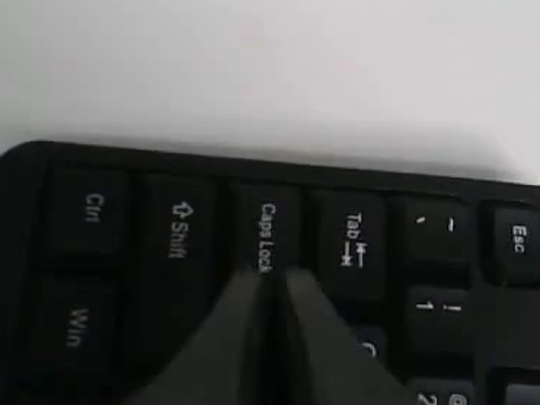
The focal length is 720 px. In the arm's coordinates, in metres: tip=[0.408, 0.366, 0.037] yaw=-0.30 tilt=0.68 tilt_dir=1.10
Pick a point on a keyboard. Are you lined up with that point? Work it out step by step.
Keyboard: at (99, 252)
Where the gripper would land if lowered vertically: (239, 367)
Offset right in the picture ~ -0.032 m
Offset up in the picture ~ 0.022 m
Picture right, in the arm's axes = (cos(yaw), sin(yaw)) = (cos(-0.30), sin(-0.30)) = (0.955, -0.296)
Picture up, in the arm's axes = (-sin(yaw), cos(yaw)) = (0.296, 0.955)
Move = offset right * picture right + offset up * picture up = -0.032 * (0.955, -0.296) + 0.022 * (0.296, 0.955) = (-0.024, 0.030) m
New position = tip + move = (0.408, 0.366) + (-0.024, 0.030) = (0.384, 0.396) m
Distance to move = sqrt((-0.024)**2 + 0.030**2) = 0.038 m
Lined up (within 0.02 m)? 0.038 >= 0.02, so no
